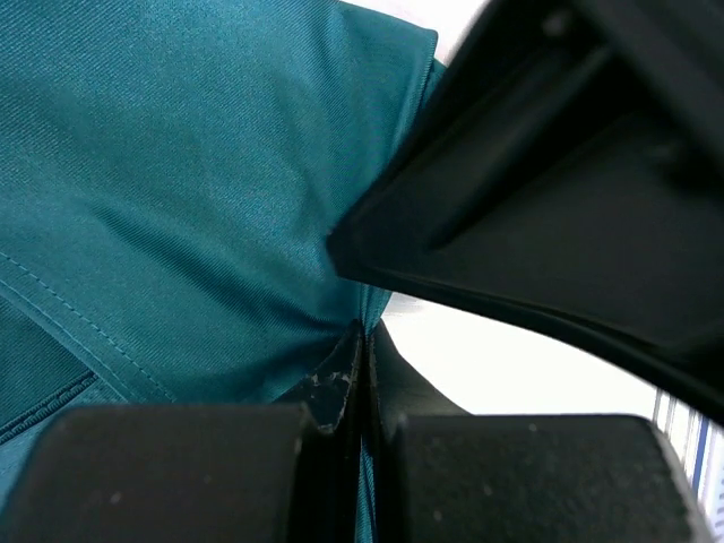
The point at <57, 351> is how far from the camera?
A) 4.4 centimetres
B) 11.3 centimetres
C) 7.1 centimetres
B
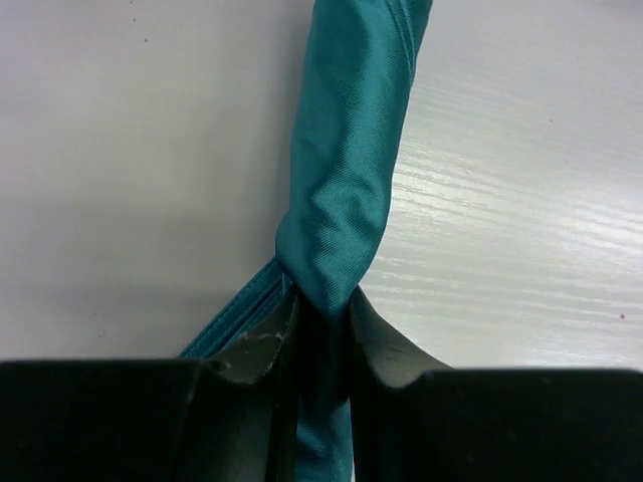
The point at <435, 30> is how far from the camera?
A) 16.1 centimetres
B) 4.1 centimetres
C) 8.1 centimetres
A
